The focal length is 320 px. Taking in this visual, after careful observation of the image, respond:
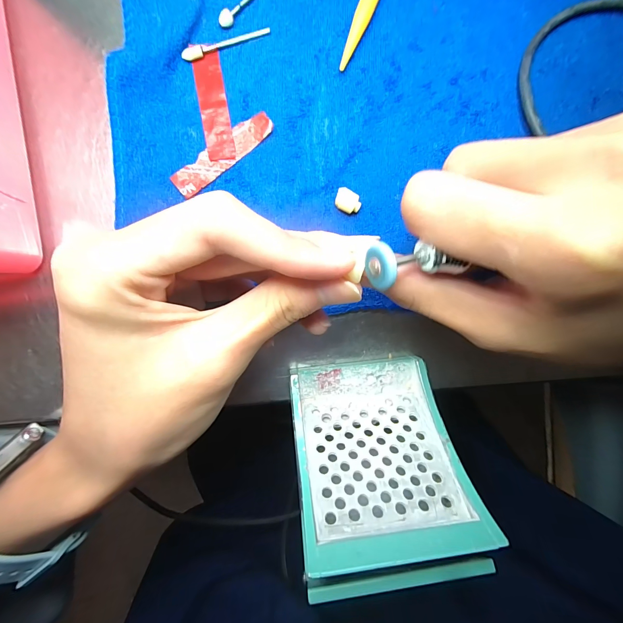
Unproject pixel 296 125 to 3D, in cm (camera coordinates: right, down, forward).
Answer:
(-0.8, -9.9, 17.1)

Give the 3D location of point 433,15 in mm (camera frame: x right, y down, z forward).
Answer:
(66, -161, 175)

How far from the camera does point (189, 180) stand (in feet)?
0.547

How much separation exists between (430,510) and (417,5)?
0.252 meters

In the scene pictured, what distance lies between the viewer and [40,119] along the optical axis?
16.3 centimetres

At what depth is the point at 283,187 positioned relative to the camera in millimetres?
172

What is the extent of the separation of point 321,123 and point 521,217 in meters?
0.127

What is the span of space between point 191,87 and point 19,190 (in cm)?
9.6

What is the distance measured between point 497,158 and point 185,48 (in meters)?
0.159

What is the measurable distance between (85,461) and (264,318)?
8.3cm

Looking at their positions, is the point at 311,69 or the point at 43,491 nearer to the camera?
the point at 43,491

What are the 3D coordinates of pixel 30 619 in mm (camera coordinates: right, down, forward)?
(-174, 192, 200)

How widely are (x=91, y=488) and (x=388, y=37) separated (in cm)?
25.2

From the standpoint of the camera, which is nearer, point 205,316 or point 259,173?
point 205,316

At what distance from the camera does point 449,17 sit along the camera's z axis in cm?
17.6

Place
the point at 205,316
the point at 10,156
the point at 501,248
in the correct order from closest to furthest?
the point at 501,248
the point at 205,316
the point at 10,156

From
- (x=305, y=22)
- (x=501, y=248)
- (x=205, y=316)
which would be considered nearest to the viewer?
(x=501, y=248)

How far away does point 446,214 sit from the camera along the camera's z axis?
0.307ft

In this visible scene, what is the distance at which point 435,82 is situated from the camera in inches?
6.93

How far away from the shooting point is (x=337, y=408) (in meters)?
0.171

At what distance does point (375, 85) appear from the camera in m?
0.174

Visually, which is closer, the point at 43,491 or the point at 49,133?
the point at 43,491

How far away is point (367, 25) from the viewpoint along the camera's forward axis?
6.64 inches
